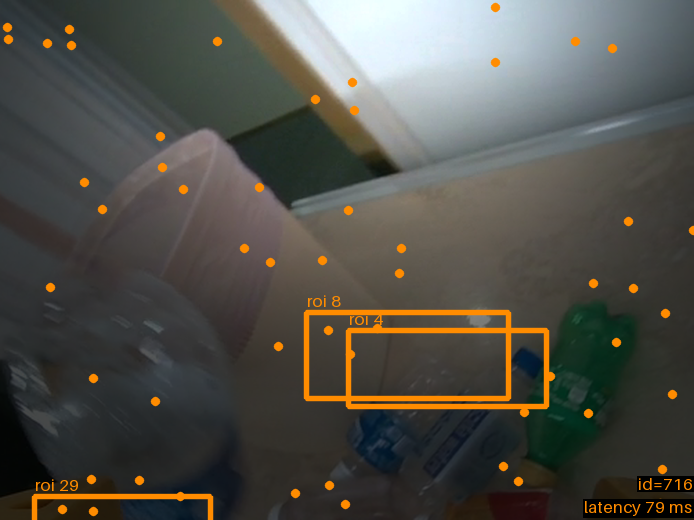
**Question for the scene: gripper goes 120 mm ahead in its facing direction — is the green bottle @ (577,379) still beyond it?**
yes

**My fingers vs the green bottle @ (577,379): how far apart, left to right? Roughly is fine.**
right: 173 mm

